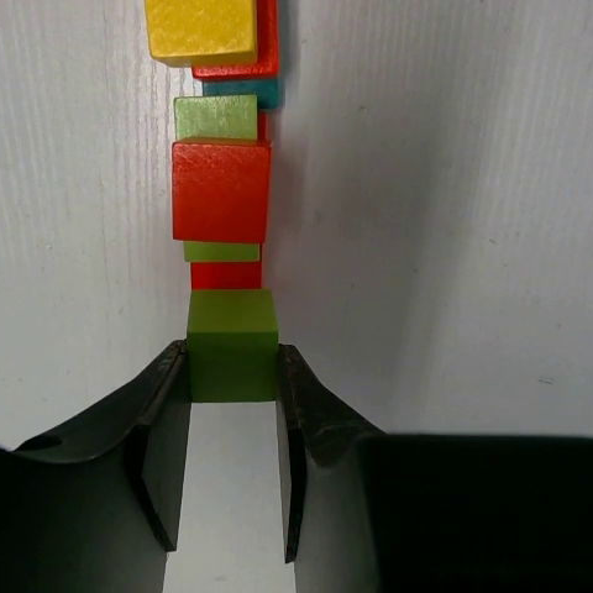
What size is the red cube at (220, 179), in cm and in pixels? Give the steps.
Actual size ≈ 2.6 cm
Edges: (217, 242), (222, 138)
Size in pixels = sqrt((222 - 217)^2 + (242 - 138)^2) = 104 px
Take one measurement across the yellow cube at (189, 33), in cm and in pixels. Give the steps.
Actual size ≈ 2.4 cm
Edges: (148, 33), (256, 33)
Size in pixels = 256 - 148 = 108 px
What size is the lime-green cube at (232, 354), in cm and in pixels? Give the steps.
Actual size ≈ 3.3 cm
Edges: (231, 291), (233, 401)
Size in pixels = sqrt((233 - 231)^2 + (401 - 291)^2) = 110 px
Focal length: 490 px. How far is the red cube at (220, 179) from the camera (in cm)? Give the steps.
Depth = focal length * actual size / size in pixels = 490 * 2.6 / 104 = 12.2 cm
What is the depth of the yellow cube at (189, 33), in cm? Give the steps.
Depth = focal length * actual size / size in pixels = 490 * 2.4 / 108 = 10.9 cm
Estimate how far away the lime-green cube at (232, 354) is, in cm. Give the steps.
Depth = focal length * actual size / size in pixels = 490 * 3.3 / 110 = 14.7 cm
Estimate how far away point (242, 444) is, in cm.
7.5
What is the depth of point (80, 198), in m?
0.187
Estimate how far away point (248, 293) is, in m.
0.151
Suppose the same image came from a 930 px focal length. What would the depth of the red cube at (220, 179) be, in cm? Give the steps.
Depth = focal length * actual size / size in pixels = 930 * 2.6 / 104 = 23.2 cm
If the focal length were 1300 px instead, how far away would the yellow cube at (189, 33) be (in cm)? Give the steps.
Depth = focal length * actual size / size in pixels = 1300 * 2.4 / 108 = 28.9 cm
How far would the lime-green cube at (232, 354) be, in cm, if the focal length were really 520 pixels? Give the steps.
Depth = focal length * actual size / size in pixels = 520 * 3.3 / 110 = 15.6 cm
